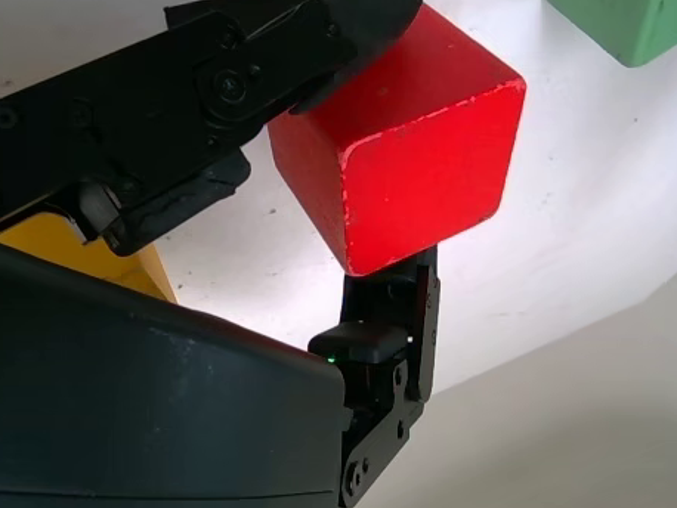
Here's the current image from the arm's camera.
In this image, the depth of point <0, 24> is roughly 135 millimetres.
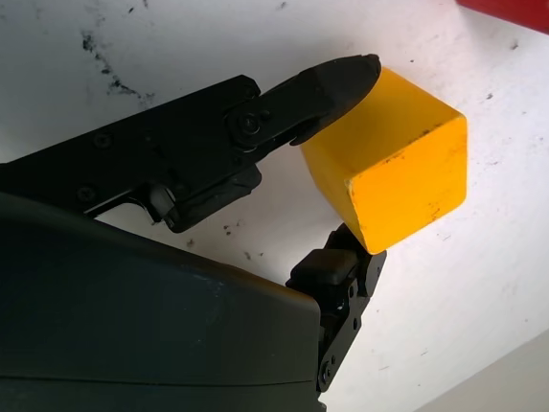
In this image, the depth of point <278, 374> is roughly 86 millimetres.
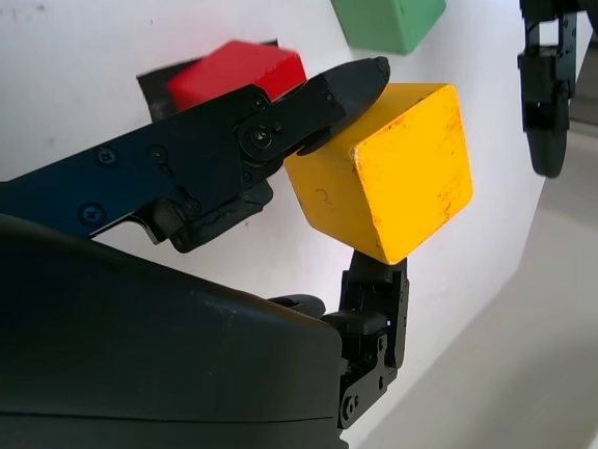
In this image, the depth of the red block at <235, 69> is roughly 189 millimetres.
